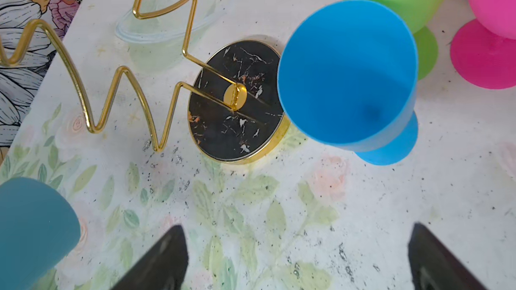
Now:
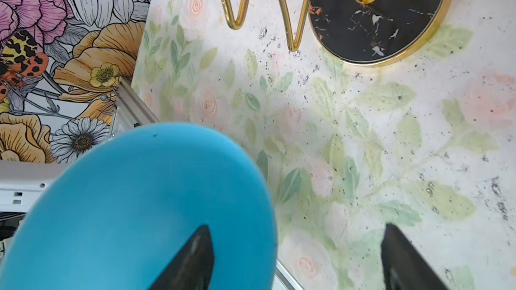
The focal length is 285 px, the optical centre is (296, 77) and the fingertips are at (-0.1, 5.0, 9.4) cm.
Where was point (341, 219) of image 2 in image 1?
out of view
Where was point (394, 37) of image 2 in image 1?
[256, 135]
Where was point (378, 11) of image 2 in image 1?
[244, 115]
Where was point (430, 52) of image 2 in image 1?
[285, 145]
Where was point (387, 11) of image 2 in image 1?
[250, 115]
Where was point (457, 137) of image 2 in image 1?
[311, 214]
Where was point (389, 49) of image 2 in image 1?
[253, 146]
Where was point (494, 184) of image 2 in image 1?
[341, 250]
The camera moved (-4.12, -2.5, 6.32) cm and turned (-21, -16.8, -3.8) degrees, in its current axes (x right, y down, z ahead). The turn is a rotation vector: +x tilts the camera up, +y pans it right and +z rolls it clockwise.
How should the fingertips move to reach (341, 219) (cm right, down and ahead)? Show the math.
Same point in image 1: out of view, so can't triangulate
Estimated depth: about 32.1 cm
Right of the camera: about 5.1 cm
Down from the camera: about 14.9 cm
From the fingertips = (right, down, depth) - fingertips = (5.1, 14.9, 32.1) - (-0.1, 5.0, 9.4) = (5.2, 9.9, 22.7) cm
Is that point where the fingertips would close? no
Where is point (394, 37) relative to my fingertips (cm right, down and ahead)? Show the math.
Same point in image 1: (256, 135)
Lens distortion: small
Without the rotation = (256, 135) rotated by (21, 16.8, 3.8) degrees = (341, 29)
Parallax in x = 341 - 394 = -53 px
Pixels from centre = 341 - 296 = 45 px
Depth = (focal length * move right - pixels from centre * move ahead) / parallax = (285 * (-4.12) - 45 * 6.32) / (-53) = (-1174.2 - 284.4) / (-53) = -1458.6 / (-53) = 27.5 cm
Right of the camera: about 9.4 cm
Down from the camera: about -3.6 cm
From the fingertips = (right, down, depth) - fingertips = (9.4, -3.6, 27.5) - (-0.1, 5.0, 9.4) = (9.5, -8.6, 18.1) cm
Is that point where the fingertips would close? no
